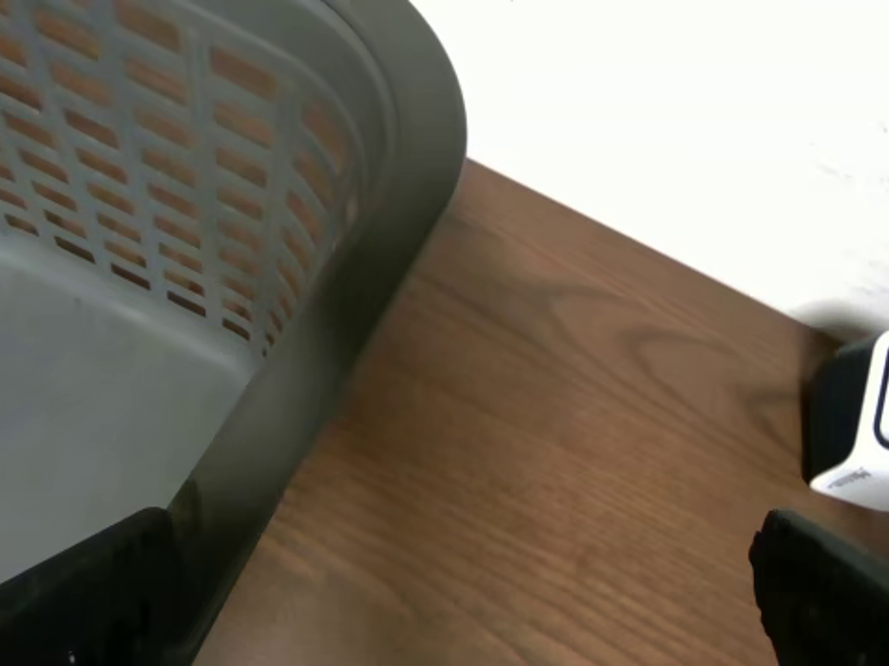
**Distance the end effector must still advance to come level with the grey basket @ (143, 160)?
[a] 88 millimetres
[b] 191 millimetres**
b

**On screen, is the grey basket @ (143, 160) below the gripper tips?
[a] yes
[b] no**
b

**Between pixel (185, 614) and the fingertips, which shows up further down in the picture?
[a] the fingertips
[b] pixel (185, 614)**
b

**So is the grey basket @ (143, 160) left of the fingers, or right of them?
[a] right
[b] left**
b

